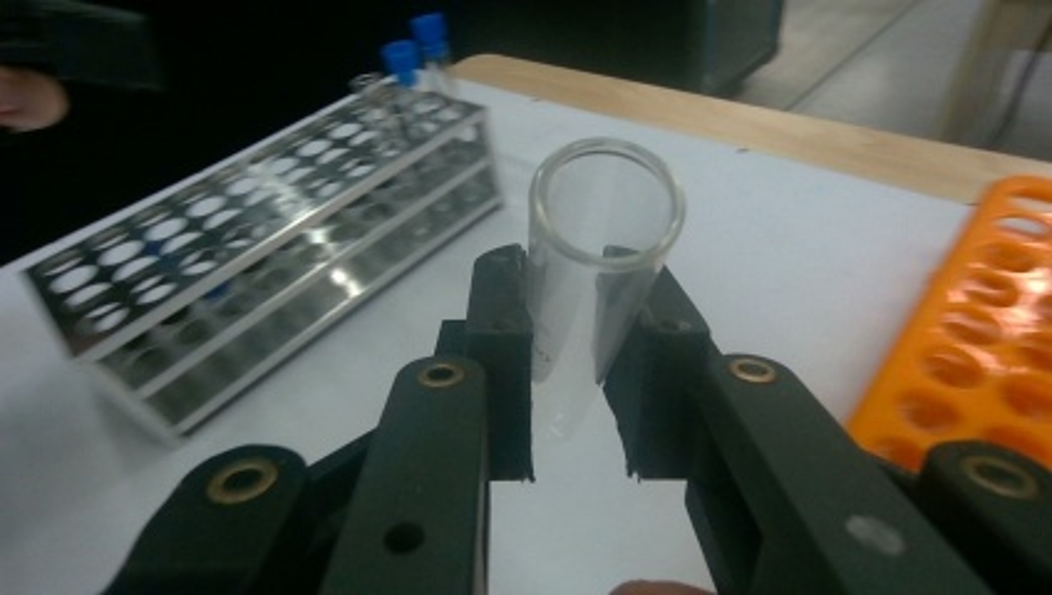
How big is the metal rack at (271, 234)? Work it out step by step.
Physical size ~ 24.0 cm
Edges: (80, 361), (492, 155)
Size in the image = sqrt((492 - 80)**2 + (361 - 155)**2) = 461 px
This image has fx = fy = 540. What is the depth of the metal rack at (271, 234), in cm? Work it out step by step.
Depth = focal length * physical size / size in the image = 540 * 24.0 / 461 = 28.1 cm
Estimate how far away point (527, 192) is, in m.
0.386
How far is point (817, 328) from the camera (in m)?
0.262
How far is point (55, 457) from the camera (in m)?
0.279
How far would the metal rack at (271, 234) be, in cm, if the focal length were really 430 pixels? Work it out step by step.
Depth = focal length * physical size / size in the image = 430 * 24.0 / 461 = 22.4 cm
